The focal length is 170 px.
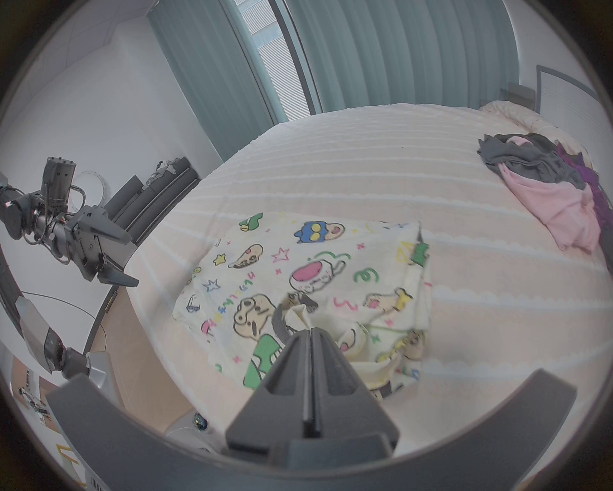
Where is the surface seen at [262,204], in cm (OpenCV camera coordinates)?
(-9.6, -9.2, 35.5)

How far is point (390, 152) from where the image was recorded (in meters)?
0.345

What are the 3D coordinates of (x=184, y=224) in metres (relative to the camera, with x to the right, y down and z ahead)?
(-0.391, -0.071, 0.458)

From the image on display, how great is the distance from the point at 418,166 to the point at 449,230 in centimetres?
18.3

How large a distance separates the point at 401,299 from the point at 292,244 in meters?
0.128

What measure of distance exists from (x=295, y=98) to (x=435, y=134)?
1502 mm

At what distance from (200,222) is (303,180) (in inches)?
11.95

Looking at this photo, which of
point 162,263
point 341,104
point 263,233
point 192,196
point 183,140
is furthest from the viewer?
point 183,140

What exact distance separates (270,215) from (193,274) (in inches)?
5.90

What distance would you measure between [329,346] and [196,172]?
2.543 m

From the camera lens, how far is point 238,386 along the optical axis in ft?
0.454

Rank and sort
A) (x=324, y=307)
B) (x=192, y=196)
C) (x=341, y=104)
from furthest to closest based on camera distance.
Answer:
(x=341, y=104)
(x=192, y=196)
(x=324, y=307)

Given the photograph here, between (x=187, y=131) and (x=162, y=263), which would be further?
(x=187, y=131)

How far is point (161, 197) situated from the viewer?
4.992ft

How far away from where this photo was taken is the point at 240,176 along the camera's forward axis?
1.787ft

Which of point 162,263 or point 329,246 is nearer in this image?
point 329,246

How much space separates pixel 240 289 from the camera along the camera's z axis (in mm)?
175

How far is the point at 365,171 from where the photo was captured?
1.043ft

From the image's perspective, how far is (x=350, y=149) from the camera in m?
0.415

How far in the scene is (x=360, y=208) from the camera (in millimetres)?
253

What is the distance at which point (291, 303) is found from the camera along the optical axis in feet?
0.487

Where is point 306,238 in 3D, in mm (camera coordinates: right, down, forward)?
(1, -9, 195)

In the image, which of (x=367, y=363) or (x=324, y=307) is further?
(x=324, y=307)
